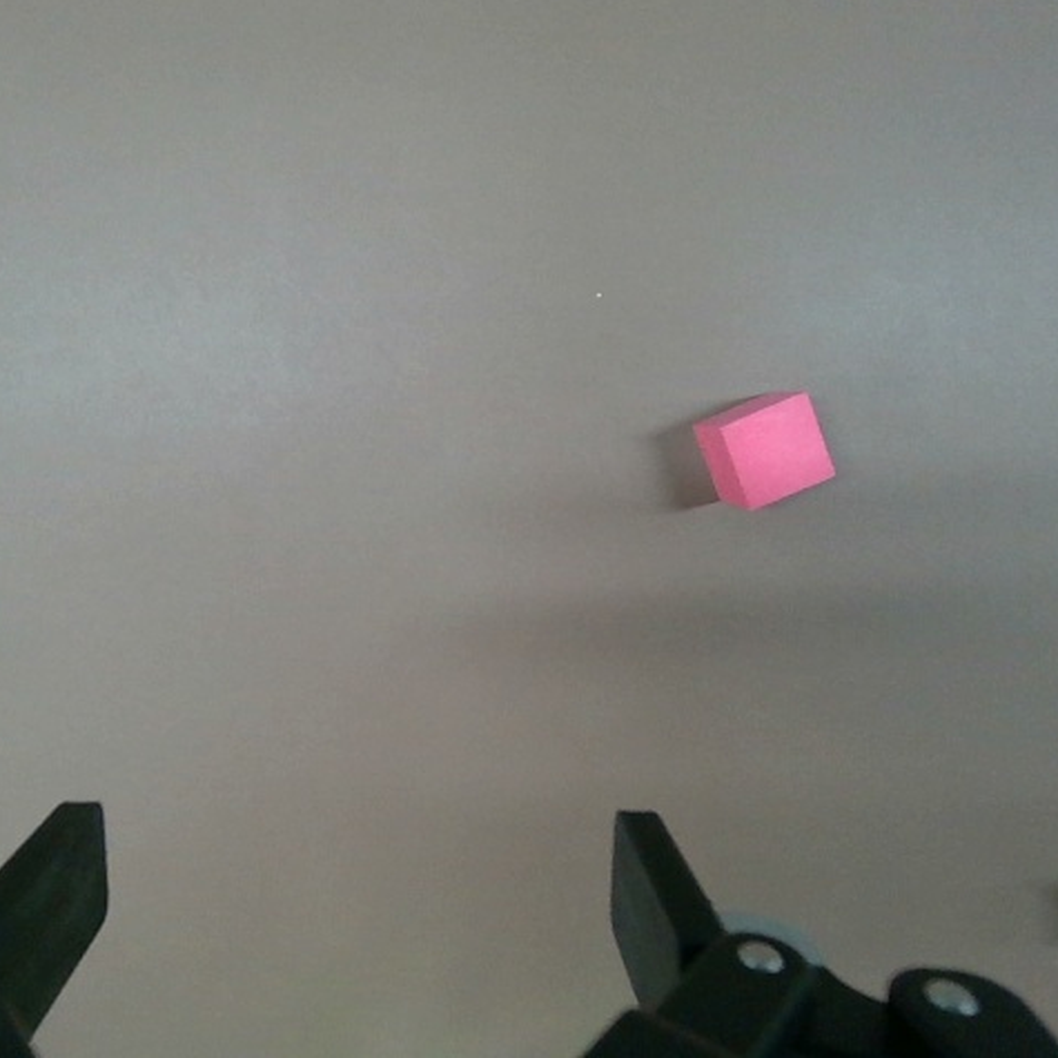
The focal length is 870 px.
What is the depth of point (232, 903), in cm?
67.6
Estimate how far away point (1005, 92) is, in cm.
57.6
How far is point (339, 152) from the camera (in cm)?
59.4
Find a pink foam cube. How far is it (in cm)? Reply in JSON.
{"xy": [767, 451], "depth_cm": 55.6}
